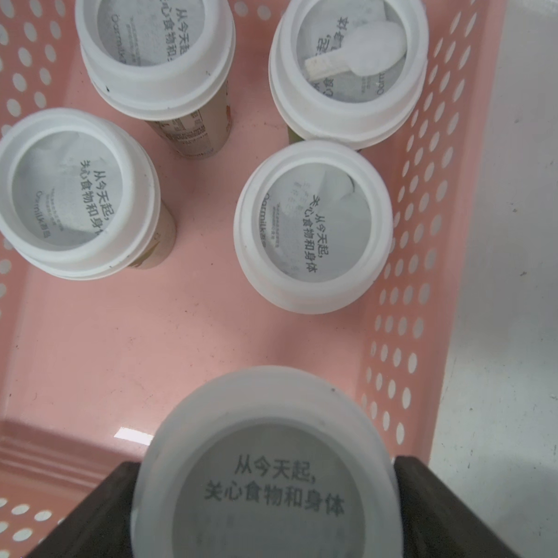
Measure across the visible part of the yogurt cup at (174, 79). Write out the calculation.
Physical size ≈ 6.4 cm
Endpoints: (90, 79), (226, 79)
Size in pixels = 226 - 90 = 136 px
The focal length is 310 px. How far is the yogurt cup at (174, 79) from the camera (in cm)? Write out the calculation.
Distance from the camera = focal length × physical size / size in pixels = 310 × 6.4 / 136 = 14.6 cm
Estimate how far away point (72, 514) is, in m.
0.068
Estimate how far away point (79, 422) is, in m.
0.211
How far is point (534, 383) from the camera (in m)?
0.203
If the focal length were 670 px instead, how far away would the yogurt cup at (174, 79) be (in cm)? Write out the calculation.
Distance from the camera = focal length × physical size / size in pixels = 670 × 6.4 / 136 = 31.5 cm
